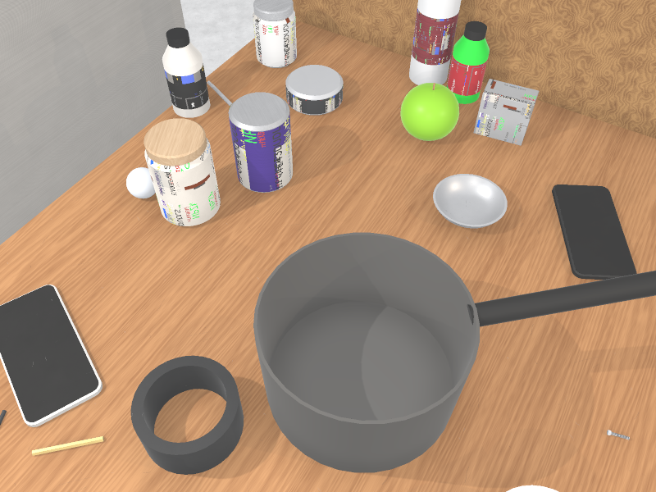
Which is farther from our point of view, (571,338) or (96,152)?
(96,152)

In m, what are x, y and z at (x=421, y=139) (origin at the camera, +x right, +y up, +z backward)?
(0.131, 0.148, -0.862)

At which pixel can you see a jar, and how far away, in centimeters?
(275, 32), 93.2 centimeters

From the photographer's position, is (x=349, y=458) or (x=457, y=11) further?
(x=457, y=11)

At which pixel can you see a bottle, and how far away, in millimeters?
[185,75], 851 millimeters

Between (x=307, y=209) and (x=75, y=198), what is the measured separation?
30.2 cm

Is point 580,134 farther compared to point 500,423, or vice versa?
point 580,134

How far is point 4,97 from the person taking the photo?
3.179ft

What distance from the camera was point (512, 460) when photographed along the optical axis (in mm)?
582

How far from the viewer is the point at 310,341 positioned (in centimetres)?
65.9

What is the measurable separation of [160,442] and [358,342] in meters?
0.226

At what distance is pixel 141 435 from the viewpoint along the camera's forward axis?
546 mm

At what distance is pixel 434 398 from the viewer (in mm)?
618

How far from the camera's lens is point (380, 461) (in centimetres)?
55.2

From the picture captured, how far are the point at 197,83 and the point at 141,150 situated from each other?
4.83 inches

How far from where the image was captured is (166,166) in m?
0.691

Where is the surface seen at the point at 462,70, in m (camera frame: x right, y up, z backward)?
(0.194, 0.253, -0.888)

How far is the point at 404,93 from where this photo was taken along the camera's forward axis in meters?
0.947

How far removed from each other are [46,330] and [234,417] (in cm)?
24.9
